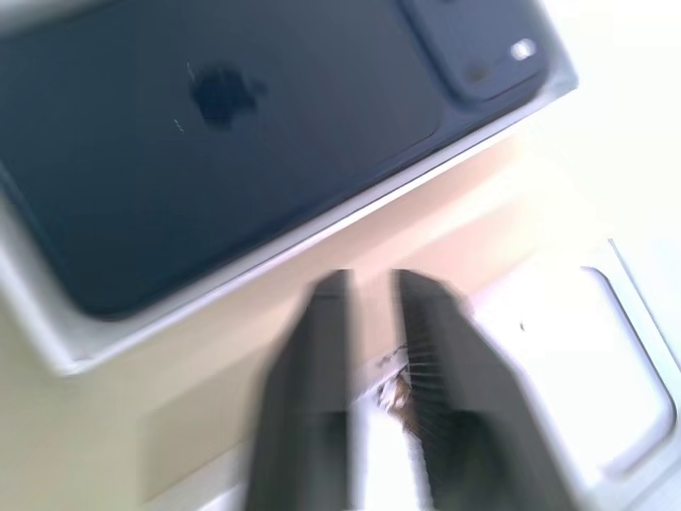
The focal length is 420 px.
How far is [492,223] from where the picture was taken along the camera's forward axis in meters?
0.163

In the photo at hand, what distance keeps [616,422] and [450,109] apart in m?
0.133

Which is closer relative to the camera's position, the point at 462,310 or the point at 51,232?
the point at 462,310

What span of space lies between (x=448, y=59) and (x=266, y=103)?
0.211 feet

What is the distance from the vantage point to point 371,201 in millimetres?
133

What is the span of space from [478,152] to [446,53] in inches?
1.47

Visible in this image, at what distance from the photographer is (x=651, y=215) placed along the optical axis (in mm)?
180

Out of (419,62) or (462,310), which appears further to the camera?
(419,62)

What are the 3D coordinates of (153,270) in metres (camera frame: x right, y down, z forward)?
(-0.048, 0.004, 0.110)

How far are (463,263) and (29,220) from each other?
137 mm

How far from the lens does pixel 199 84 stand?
0.386 feet

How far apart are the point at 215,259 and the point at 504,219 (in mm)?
112

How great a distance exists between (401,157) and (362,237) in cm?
3.1

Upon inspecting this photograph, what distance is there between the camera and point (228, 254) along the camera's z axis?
0.378 ft

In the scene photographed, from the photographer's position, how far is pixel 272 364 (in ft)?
0.233

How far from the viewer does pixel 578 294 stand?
16.1cm

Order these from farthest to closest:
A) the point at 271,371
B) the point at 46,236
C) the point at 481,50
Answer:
the point at 481,50 → the point at 46,236 → the point at 271,371

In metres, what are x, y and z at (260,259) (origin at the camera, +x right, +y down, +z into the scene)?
(-0.022, 0.001, 0.122)

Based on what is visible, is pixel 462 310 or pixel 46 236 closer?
pixel 462 310

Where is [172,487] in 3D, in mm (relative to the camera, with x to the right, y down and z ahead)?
(-48, 69, 124)

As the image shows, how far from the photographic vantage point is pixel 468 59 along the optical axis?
142mm

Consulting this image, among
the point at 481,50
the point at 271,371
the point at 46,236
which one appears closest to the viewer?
the point at 271,371

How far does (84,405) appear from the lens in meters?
0.121
